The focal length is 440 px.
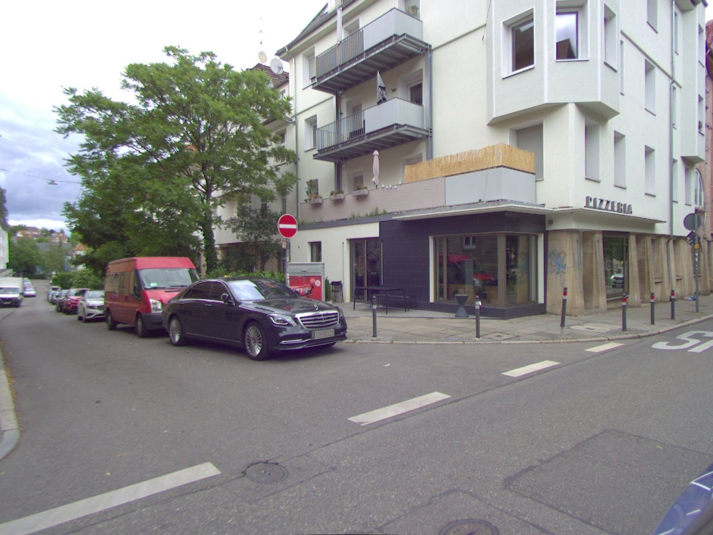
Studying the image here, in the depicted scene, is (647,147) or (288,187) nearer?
(647,147)

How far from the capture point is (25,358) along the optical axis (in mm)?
9401

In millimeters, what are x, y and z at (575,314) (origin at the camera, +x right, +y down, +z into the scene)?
(6523, 1338, 13321)

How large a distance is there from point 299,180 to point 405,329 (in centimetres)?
1570

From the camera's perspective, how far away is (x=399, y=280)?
15.4m

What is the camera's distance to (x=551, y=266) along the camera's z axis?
14572 millimetres

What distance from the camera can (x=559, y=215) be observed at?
13.5 m

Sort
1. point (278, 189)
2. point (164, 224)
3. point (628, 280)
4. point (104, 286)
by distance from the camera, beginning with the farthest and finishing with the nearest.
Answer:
1. point (278, 189)
2. point (164, 224)
3. point (628, 280)
4. point (104, 286)

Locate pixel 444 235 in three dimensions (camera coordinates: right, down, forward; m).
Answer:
(2.80, -0.98, 14.07)

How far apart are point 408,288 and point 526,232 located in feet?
13.7

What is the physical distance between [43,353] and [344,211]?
1127cm

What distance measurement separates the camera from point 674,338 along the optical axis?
9868mm

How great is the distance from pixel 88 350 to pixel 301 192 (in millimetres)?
15627

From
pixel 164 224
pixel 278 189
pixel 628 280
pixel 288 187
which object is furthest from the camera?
pixel 278 189

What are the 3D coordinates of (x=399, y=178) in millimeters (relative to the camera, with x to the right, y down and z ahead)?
(1806, -3571, 18447)

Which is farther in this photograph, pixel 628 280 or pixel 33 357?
pixel 628 280

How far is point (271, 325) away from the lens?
7761 millimetres

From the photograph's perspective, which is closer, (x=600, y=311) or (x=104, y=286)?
(x=600, y=311)

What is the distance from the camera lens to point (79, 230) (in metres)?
31.6

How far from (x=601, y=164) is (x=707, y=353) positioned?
824 cm

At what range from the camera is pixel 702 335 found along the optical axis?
10316mm

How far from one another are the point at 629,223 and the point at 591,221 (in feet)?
11.4

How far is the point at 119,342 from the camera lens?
1087 cm
